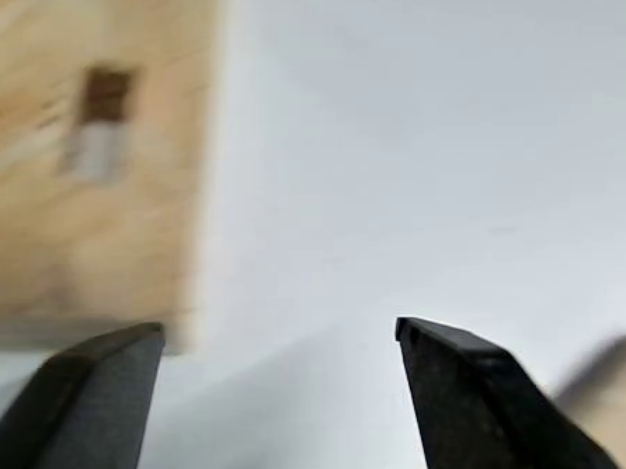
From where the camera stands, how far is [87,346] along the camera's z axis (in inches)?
2.90

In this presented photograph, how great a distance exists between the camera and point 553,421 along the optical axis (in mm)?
58

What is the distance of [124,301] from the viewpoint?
4.06 inches

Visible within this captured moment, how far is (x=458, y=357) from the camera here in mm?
72

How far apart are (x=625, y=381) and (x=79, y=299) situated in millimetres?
170

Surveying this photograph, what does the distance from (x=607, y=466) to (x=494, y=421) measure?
0.014m

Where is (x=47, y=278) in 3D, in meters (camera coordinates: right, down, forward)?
(-0.064, 0.011, 0.100)

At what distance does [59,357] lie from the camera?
68 mm

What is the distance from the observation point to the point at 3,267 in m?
0.099

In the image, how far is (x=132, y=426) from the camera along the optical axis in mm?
78

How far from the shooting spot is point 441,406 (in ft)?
0.251

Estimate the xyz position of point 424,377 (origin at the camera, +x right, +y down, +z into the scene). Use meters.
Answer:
(0.023, 0.030, 0.086)

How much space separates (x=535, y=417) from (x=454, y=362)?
0.055ft

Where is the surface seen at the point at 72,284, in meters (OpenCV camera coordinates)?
(-0.058, 0.012, 0.101)

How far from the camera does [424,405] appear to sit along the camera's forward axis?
8.6cm
